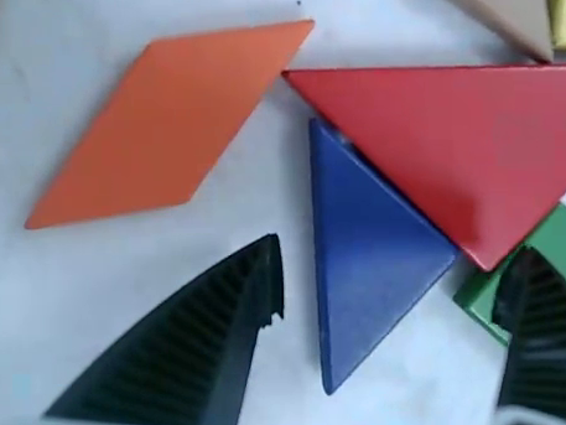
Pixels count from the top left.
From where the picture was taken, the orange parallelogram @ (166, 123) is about 11.9 cm away.
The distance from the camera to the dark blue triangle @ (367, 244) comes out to 13.0 cm.
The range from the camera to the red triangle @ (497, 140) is 12.5 cm.
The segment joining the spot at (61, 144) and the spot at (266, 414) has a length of 7.9 cm.
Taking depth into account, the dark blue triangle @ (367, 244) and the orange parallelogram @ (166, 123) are 5.2 cm apart.
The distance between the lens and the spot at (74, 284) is 12.9 cm.
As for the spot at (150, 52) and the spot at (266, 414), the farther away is the spot at (266, 414).
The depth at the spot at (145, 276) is 13.0 cm.
